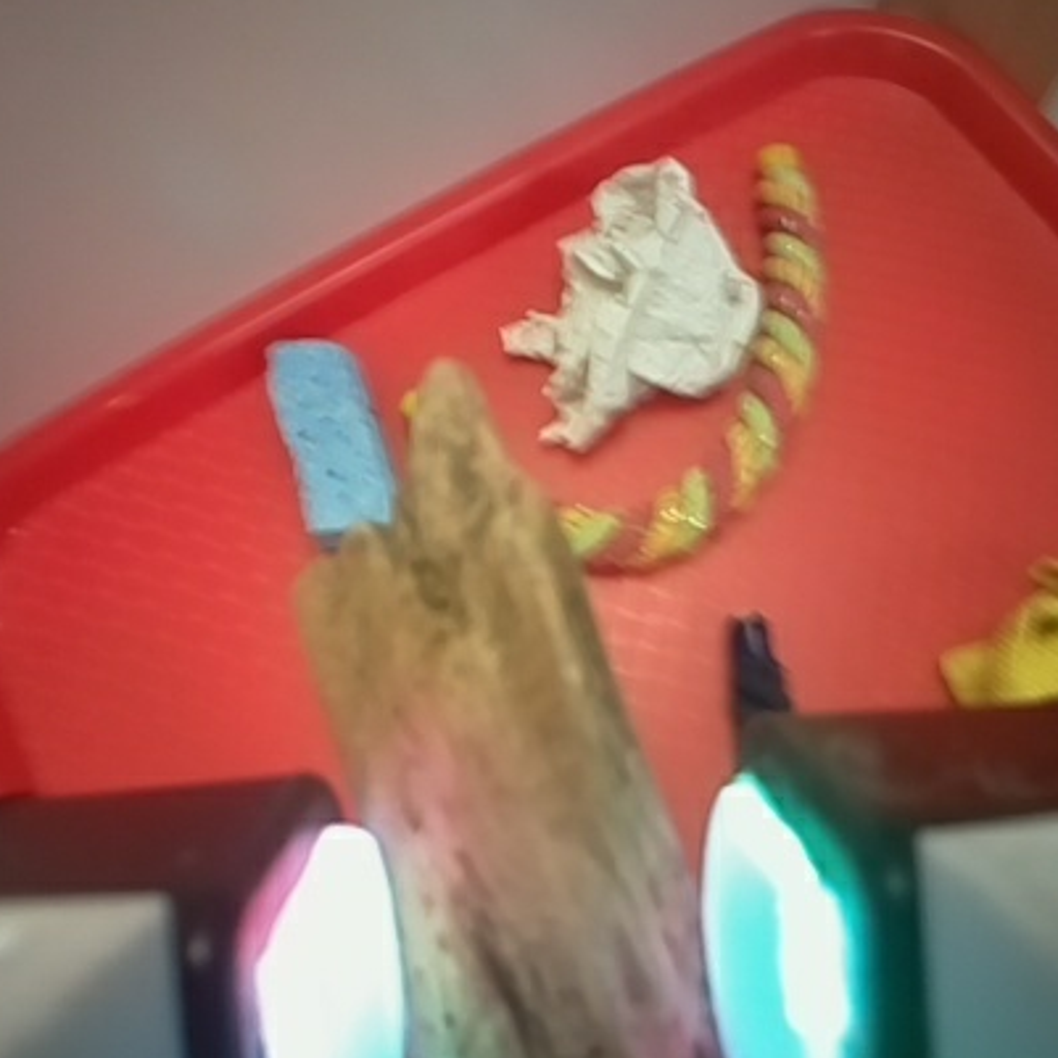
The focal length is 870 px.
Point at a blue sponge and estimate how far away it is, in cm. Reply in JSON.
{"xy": [331, 439], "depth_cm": 27.2}
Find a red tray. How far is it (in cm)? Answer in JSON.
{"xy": [93, 457], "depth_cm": 28.7}
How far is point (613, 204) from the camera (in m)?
0.284
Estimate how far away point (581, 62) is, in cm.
29.5
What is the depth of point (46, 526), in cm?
28.3
